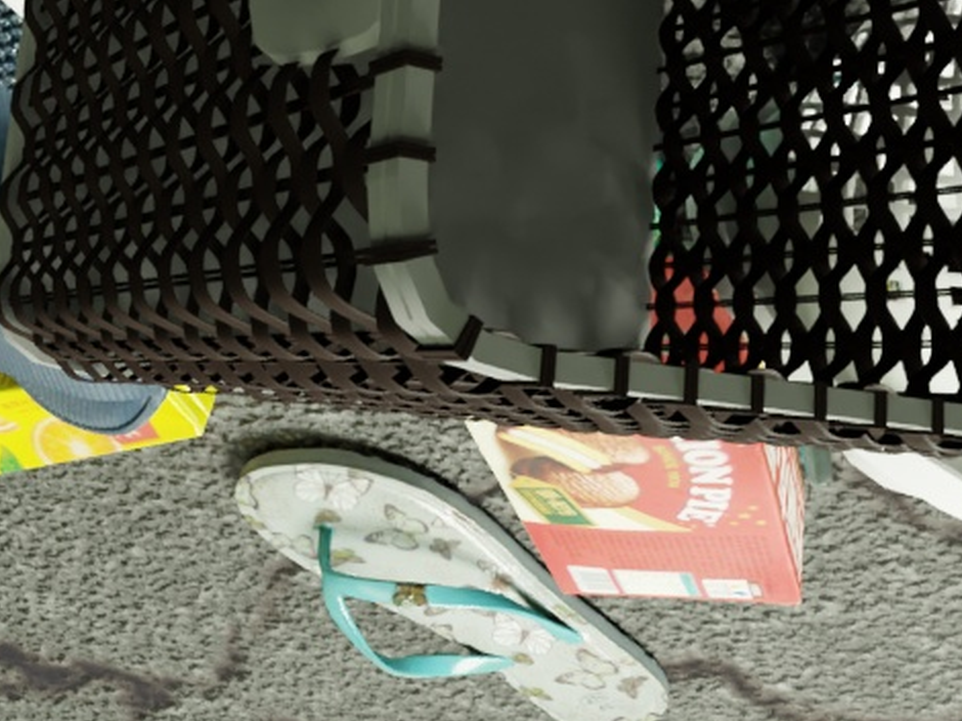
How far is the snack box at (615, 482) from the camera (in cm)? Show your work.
Edge pixels: (467, 426), (800, 602)
Real size ≈ 15.6 cm
Apparent size = sqrt((800 - 467)^2 + (602 - 426)^2) = 377 px
Focal length ≈ 1880 px
Depth = focal length * real size / apparent size = 1880 * 15.6 / 377 = 77.8 cm
